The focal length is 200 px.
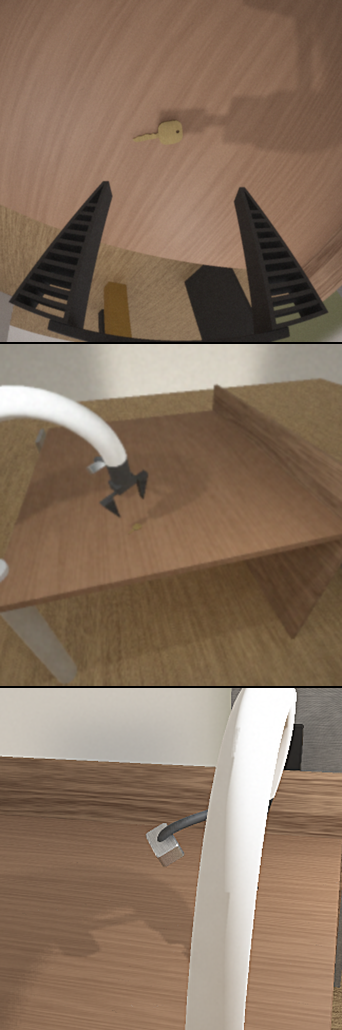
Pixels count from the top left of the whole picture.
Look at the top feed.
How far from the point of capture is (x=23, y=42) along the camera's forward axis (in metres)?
0.138

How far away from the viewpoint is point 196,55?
188 mm

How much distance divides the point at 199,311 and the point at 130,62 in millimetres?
1882

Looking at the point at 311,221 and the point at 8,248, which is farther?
the point at 8,248

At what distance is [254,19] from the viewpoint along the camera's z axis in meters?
0.173

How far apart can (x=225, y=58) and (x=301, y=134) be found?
177 millimetres

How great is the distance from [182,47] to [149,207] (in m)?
0.204

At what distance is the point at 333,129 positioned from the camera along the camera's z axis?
278 mm

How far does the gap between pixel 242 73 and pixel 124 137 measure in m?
0.156

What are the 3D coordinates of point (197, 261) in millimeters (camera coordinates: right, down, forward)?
(51, 179, 367)

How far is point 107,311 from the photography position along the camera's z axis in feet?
4.473

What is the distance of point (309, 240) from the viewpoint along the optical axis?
463 mm

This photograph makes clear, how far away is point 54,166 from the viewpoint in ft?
0.705

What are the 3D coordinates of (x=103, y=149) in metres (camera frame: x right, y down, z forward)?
(-0.077, -0.024, 0.219)

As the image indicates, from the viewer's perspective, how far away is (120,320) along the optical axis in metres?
1.293

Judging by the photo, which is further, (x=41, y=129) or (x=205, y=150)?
(x=205, y=150)

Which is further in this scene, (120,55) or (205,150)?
(205,150)
